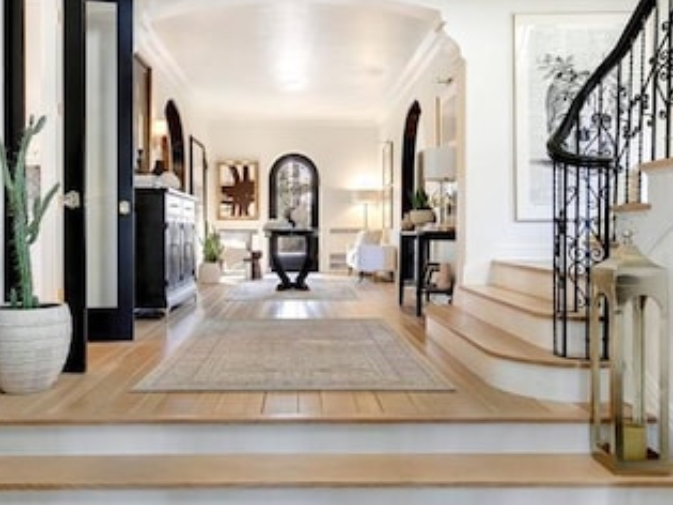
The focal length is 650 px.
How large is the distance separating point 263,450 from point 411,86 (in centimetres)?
678

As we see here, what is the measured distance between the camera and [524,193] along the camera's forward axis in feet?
17.3

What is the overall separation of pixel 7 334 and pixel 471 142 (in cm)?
374

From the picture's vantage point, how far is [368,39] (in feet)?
23.4

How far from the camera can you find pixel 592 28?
521 cm

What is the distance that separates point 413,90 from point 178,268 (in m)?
4.06

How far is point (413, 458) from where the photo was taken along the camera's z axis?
2593 mm

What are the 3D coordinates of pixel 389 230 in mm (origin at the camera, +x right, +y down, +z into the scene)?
(808, -359, 10260)

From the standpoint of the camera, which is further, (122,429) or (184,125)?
(184,125)

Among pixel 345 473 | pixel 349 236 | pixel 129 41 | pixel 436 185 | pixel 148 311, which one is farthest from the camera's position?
pixel 349 236

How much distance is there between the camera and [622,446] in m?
2.52

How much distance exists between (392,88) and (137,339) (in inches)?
245

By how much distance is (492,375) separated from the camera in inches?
128

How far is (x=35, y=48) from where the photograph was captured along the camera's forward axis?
15.0 feet

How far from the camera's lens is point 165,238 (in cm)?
559

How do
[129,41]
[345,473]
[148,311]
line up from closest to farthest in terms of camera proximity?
[345,473]
[129,41]
[148,311]

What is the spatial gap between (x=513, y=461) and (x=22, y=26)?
3149 millimetres

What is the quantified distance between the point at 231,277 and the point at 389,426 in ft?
28.5

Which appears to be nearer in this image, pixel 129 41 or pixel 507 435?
pixel 507 435

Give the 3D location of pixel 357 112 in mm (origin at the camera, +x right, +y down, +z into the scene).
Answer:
(359, -2543, 11780)

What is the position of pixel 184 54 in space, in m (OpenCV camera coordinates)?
(-1.85, -2.40, 7.73)

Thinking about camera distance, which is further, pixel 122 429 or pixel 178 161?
pixel 178 161

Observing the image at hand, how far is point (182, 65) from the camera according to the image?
324 inches
